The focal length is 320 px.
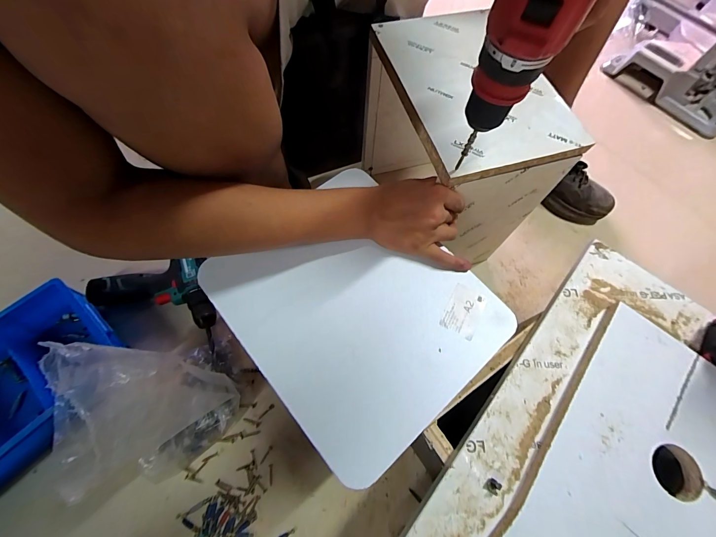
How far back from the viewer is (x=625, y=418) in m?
0.34

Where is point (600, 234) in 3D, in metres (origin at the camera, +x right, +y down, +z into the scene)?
(0.545, -0.076, 0.710)

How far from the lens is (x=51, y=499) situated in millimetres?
456

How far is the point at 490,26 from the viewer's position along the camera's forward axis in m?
0.21

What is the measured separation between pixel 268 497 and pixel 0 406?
443mm

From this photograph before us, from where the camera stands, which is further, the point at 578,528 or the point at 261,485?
the point at 261,485

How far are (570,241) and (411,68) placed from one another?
0.52 m

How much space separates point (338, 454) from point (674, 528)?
323 millimetres

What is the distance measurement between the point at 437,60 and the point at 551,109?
0.554 ft

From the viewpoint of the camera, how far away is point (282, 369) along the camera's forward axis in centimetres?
34.0

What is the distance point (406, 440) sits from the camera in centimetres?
31.9

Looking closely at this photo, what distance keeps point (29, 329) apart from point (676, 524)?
2.849 ft

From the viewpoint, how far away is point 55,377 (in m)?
0.36

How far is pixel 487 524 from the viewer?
1.016 feet

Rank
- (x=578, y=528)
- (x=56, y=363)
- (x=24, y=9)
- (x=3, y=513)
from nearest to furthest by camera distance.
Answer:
(x=24, y=9) < (x=578, y=528) < (x=56, y=363) < (x=3, y=513)

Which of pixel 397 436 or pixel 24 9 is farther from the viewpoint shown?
pixel 397 436

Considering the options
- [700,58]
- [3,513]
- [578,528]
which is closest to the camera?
[578,528]

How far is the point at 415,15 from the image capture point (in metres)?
0.49

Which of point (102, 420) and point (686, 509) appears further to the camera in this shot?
point (102, 420)

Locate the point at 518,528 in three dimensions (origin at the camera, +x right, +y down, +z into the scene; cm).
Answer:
(14.9, 24.2, 29.4)

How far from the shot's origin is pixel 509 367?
0.38 m

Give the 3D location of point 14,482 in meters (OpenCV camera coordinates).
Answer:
(-0.500, 0.312, 0.460)

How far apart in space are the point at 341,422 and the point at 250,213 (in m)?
0.23
